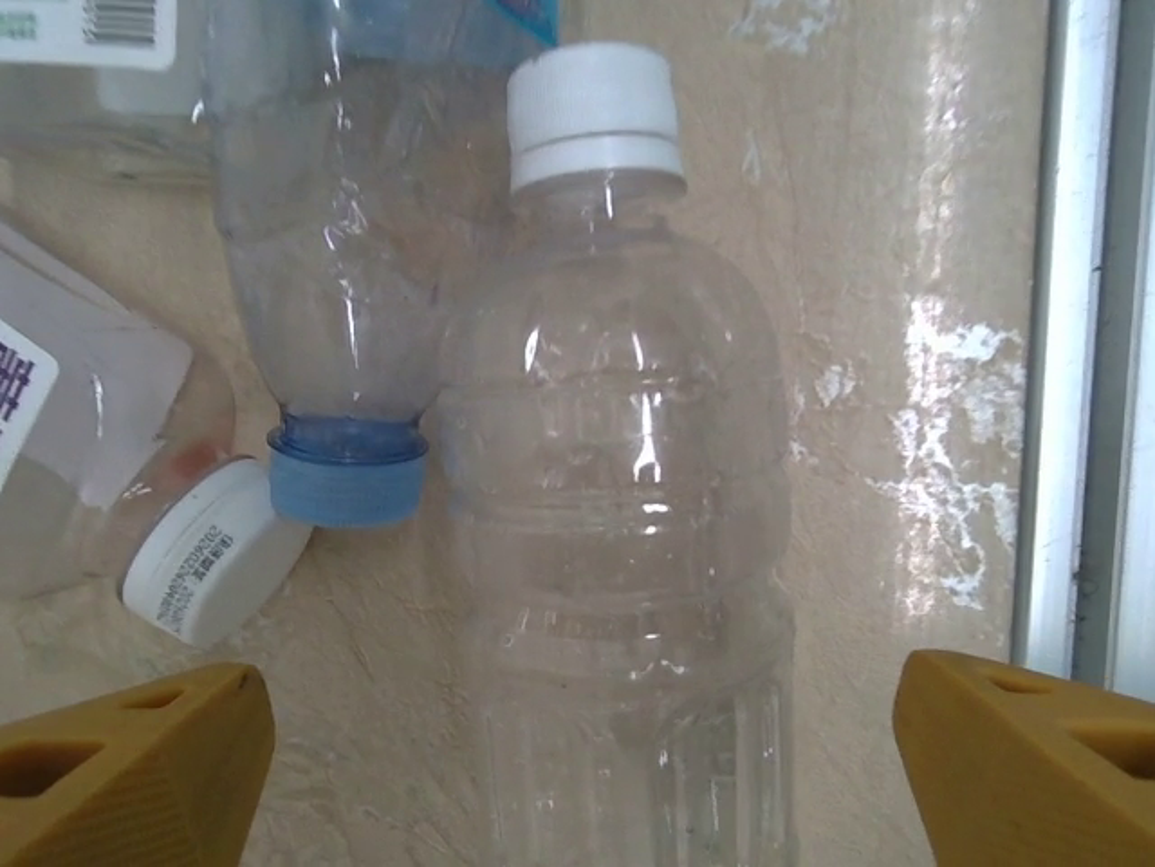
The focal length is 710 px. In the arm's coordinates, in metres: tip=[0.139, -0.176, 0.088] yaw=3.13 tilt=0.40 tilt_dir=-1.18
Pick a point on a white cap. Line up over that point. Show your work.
White cap: at (596, 114)
Spot straight below the gripper: (627, 543)
Offset right in the picture ≈ -0.001 m
Offset up in the picture ≈ 0.082 m
Picture right, in the arm's axes = (cos(yaw), sin(yaw)) = (cos(3.13), sin(3.13)) = (-1.000, 0.012)
Picture up, in the arm's axes = (-sin(yaw), cos(yaw)) = (-0.012, -1.000)
Move = offset right * picture right + offset up * picture up = -0.001 * (-1.000, 0.012) + 0.082 * (-0.012, -1.000) = (0.000, -0.082) m
Goal = tip + move = (0.139, -0.176) + (0.000, -0.082) = (0.139, -0.258) m
Distance to move = sqrt(0.000^2 + (-0.082)^2) = 0.082 m
Lined up already (within 0.02 m)? 0.082 >= 0.02, so no
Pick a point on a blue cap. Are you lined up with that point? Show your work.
Blue cap: at (347, 488)
Spot straight below the gripper: (627, 543)
Offset right in the picture ≈ -0.052 m
Offset up in the picture ≈ 0.017 m
Picture right, in the arm's axes = (cos(yaw), sin(yaw)) = (cos(3.13), sin(3.13)) = (-1.000, 0.012)
Picture up, in the arm's axes = (-sin(yaw), cos(yaw)) = (-0.012, -1.000)
Move = offset right * picture right + offset up * picture up = -0.052 * (-1.000, 0.012) + 0.017 * (-0.012, -1.000) = (0.052, -0.018) m
Goal = tip + move = (0.139, -0.176) + (0.052, -0.018) = (0.191, -0.194) m
Distance to move = sqrt(0.052^2 + (-0.018)^2) = 0.055 m
Lined up (within 0.02 m)? 0.055 >= 0.02, so no
